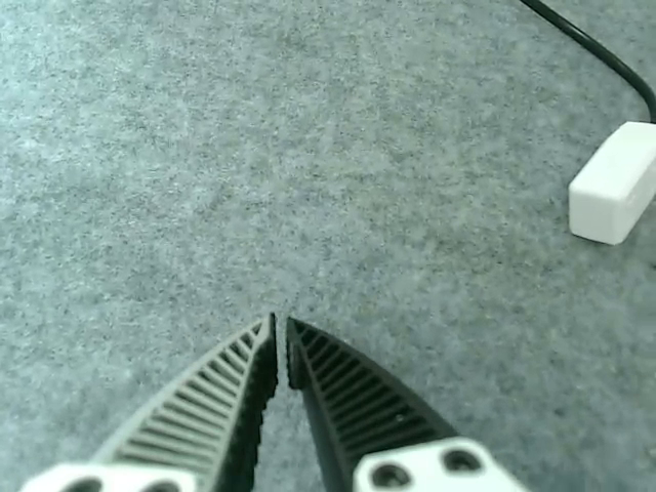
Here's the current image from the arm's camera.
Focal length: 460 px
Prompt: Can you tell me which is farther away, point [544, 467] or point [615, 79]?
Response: point [615, 79]

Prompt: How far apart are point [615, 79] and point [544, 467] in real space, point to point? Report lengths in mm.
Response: ~171 millimetres

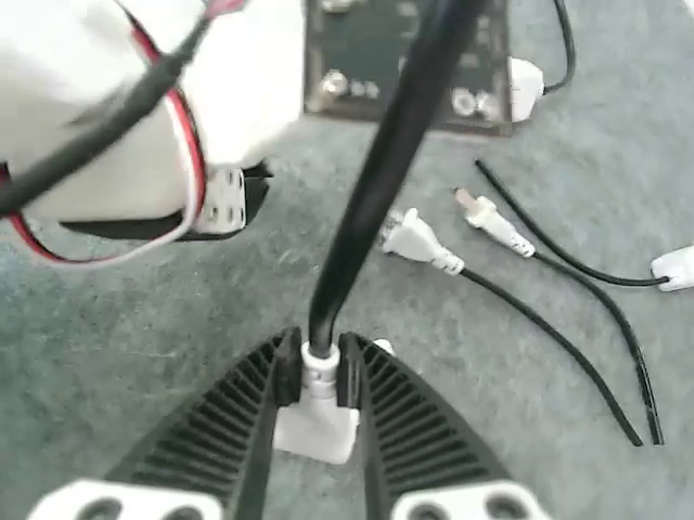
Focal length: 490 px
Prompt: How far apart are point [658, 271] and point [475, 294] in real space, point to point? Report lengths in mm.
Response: ~110 millimetres

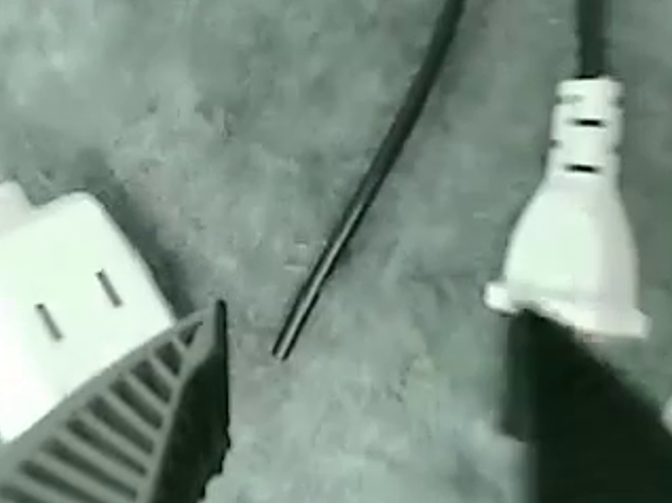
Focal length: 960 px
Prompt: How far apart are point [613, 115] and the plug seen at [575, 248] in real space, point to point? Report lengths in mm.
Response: ~21 millimetres

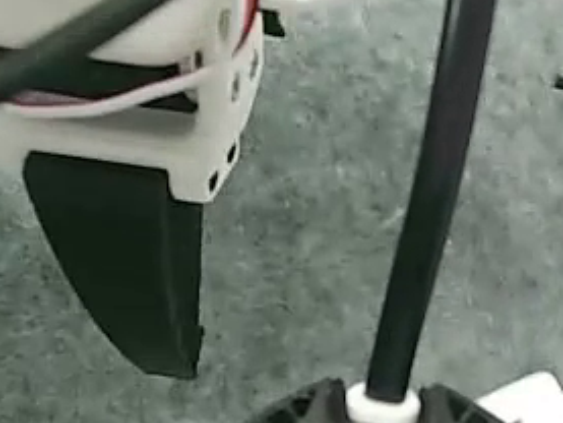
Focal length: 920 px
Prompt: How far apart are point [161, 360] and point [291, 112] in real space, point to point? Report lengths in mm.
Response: ~87 millimetres

